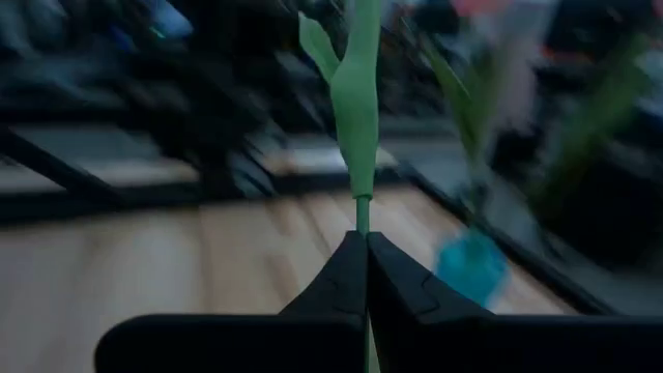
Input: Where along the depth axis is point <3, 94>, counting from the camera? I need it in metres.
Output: 0.665 metres
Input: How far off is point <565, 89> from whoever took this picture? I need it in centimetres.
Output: 260.4 centimetres
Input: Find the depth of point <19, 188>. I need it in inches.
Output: 18.3 inches
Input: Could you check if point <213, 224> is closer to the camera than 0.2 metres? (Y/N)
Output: N
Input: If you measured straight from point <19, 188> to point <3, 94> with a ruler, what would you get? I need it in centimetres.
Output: 35.0 centimetres
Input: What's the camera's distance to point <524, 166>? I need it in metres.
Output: 2.916 metres
